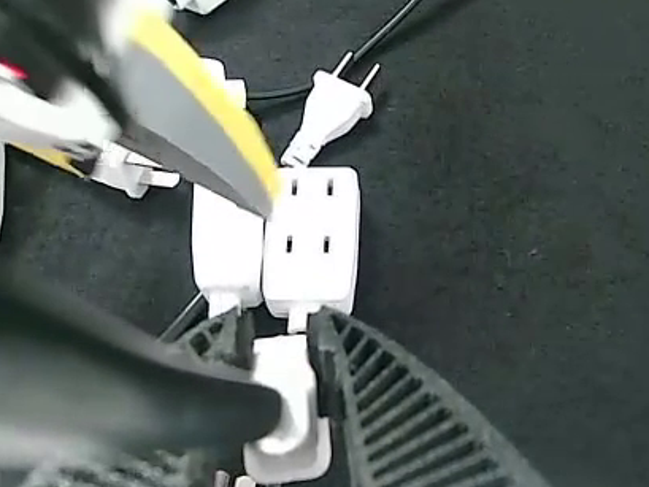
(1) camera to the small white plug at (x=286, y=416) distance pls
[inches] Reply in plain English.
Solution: It's about 4.6 in away.
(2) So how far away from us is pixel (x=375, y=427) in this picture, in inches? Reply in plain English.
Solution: 4.0 in, roughly.
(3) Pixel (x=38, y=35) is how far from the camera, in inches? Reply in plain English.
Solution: The camera is 5.4 in from pixel (x=38, y=35).
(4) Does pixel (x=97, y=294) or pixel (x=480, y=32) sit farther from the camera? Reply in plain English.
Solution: Looks like pixel (x=480, y=32).
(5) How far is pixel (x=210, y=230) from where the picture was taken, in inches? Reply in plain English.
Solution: That's 8.7 in.
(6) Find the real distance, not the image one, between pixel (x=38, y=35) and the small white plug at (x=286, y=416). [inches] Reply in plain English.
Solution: Approximately 3.4 in.
